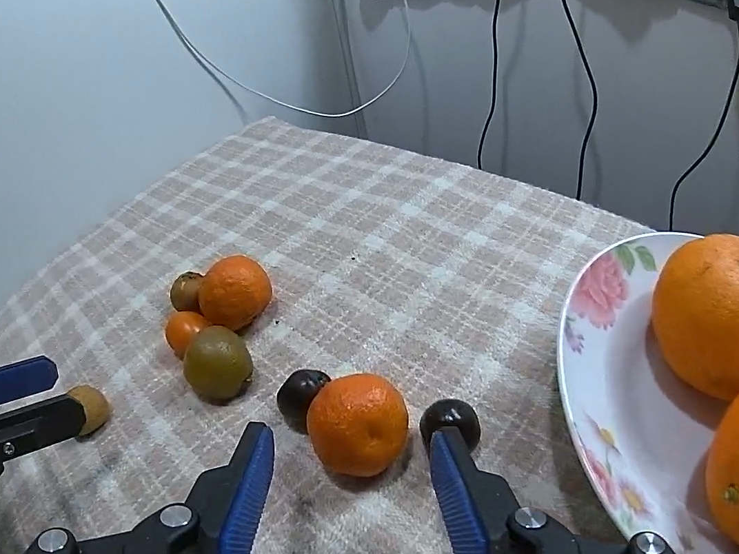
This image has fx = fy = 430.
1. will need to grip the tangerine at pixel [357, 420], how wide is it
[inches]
1.4 in
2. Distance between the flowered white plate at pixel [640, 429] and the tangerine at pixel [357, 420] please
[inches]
4.5 in
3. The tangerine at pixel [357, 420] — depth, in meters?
0.139 m
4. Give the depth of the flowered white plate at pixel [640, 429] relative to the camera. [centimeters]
13.8 cm
